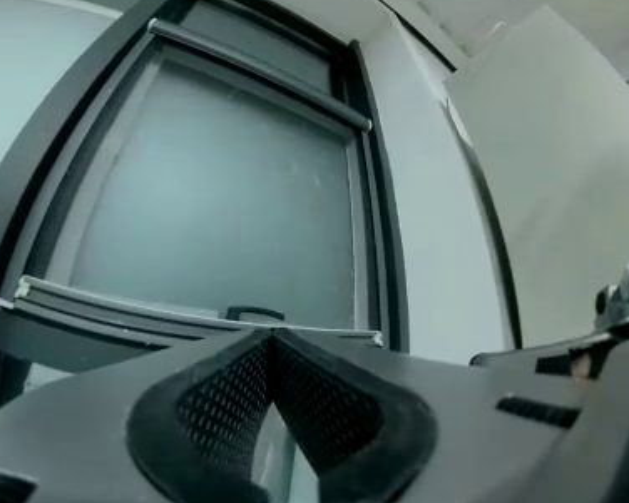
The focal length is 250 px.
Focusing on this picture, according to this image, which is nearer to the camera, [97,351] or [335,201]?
[97,351]

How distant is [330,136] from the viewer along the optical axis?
2.985 ft

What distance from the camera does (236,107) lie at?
0.675 m

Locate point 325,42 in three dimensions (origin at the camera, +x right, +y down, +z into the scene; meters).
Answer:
(0.103, -1.145, 1.125)

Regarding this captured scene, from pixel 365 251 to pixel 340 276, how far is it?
4.29 inches

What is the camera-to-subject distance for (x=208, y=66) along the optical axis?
1.929 ft

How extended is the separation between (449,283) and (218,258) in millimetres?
564

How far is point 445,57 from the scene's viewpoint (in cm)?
131.0

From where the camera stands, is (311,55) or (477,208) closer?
(477,208)

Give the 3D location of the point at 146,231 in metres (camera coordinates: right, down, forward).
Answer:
(-0.348, -0.033, 0.455)

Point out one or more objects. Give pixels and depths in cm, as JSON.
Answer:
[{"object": "bar", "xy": [186, 318], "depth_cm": 42.9}]

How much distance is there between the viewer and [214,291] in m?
0.520

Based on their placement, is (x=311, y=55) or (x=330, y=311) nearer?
(x=330, y=311)

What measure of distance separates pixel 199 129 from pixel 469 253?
2.504ft

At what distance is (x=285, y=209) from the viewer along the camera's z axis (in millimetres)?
691

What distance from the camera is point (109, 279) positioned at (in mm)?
392

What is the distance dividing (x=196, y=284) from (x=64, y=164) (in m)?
0.358

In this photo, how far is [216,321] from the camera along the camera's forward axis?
18.25 inches
